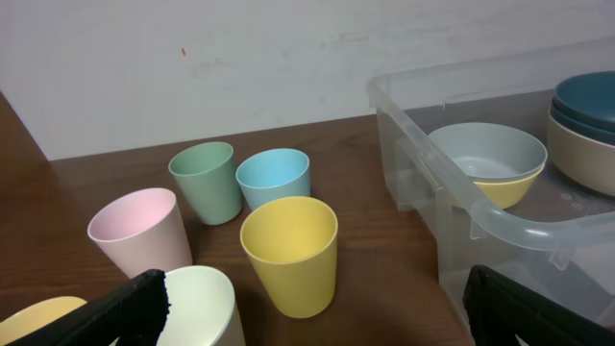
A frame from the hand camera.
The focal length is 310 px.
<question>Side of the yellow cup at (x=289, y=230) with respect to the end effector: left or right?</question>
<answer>left</answer>
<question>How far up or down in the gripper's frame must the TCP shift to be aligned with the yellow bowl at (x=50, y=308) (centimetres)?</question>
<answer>10.4 cm down</answer>
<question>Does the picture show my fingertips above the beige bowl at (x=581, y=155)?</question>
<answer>no</answer>
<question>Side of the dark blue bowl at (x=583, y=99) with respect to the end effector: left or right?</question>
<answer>right</answer>
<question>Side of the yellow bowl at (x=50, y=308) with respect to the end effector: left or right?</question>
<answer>left</answer>
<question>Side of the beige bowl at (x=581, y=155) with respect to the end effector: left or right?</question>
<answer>right</answer>
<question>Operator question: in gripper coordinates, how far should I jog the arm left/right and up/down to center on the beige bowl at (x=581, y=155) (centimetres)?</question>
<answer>26.9 cm right and 4.6 cm down</answer>
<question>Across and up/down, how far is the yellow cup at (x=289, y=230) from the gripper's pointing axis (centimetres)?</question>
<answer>1.8 cm left and 9.9 cm down</answer>
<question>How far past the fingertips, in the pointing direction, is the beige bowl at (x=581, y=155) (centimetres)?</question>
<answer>21.2 cm</answer>
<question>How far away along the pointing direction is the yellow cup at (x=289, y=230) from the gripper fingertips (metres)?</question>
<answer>0.162 m</answer>
